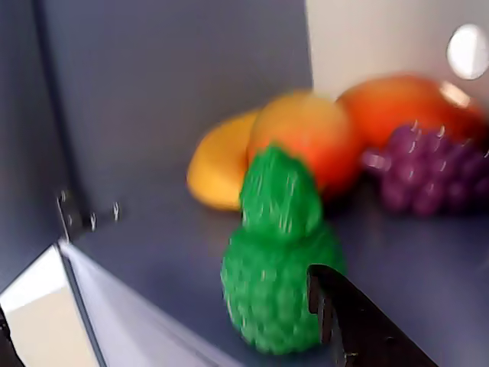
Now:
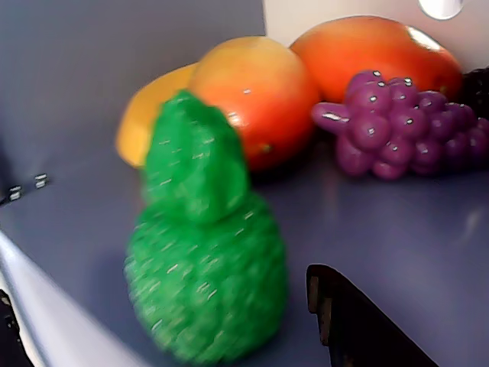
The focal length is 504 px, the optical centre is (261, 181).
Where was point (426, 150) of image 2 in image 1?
[457, 191]
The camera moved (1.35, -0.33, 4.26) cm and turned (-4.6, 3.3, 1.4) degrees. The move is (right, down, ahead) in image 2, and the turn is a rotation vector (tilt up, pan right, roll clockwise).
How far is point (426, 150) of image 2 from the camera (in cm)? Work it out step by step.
Match in image 1: (457, 191)
Lens distortion: small
Without the rotation = (457, 191) rotated by (4.6, -3.3, -1.4) degrees = (424, 146)
Disparity in y = 146 - 150 = -4 px, too small to triangulate
Depth by eye ≈ 21.9 cm
